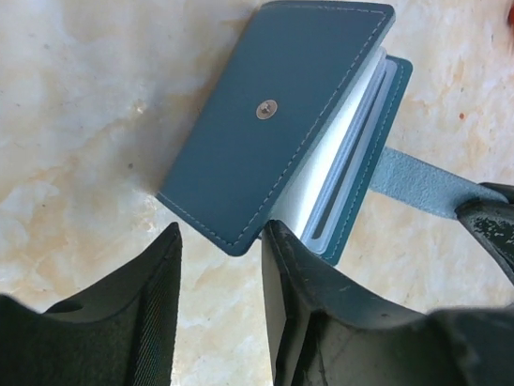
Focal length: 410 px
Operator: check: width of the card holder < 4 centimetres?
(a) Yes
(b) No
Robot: b
